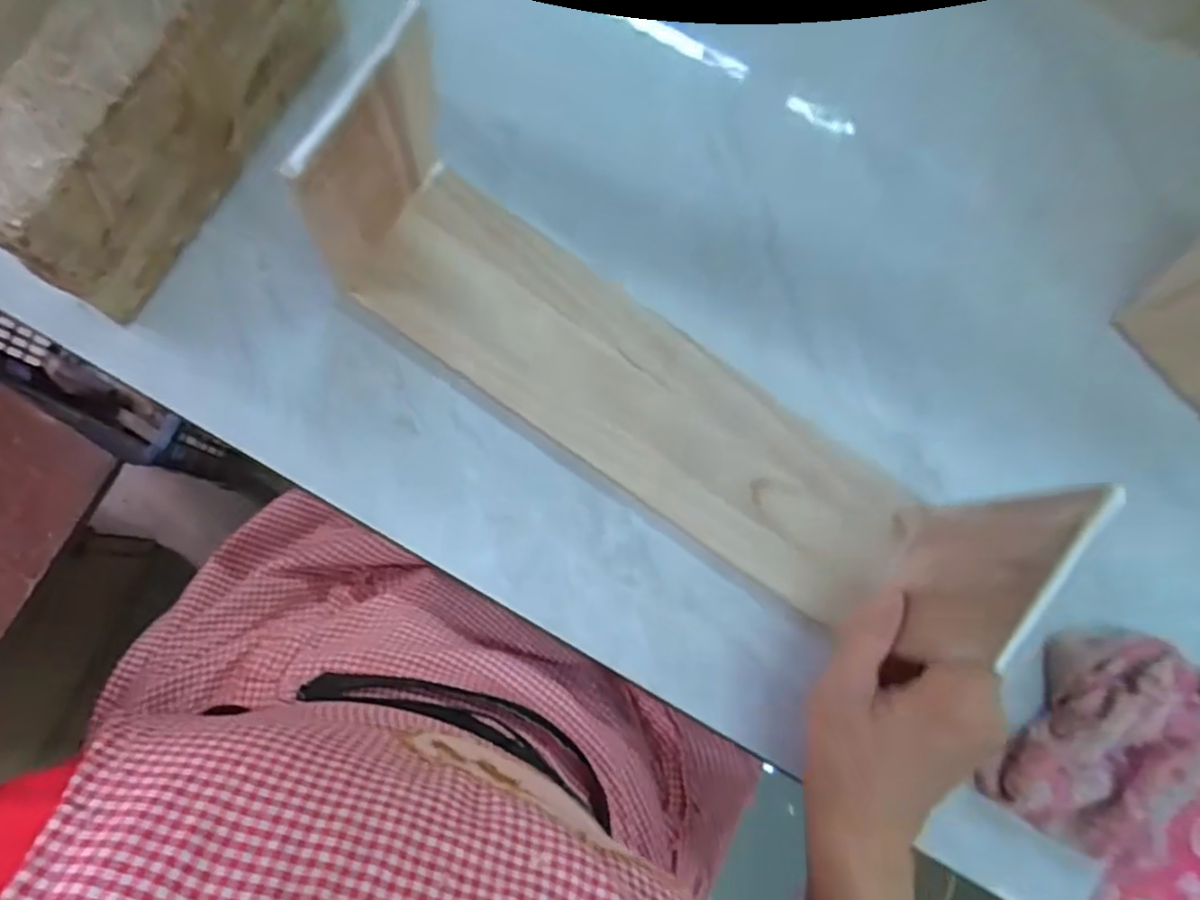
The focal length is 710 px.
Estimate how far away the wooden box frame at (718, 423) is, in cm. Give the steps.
Opposite edges: (323, 112), (1041, 614)
Physical span ≈ 40.8 cm
Span in pixels = sqrt((1041 - 323)^2 + (614 - 112)^2) = 876 px
Distance = focal length * physical span / span in pixels = 710 * 40.8 / 876 = 33.1 cm
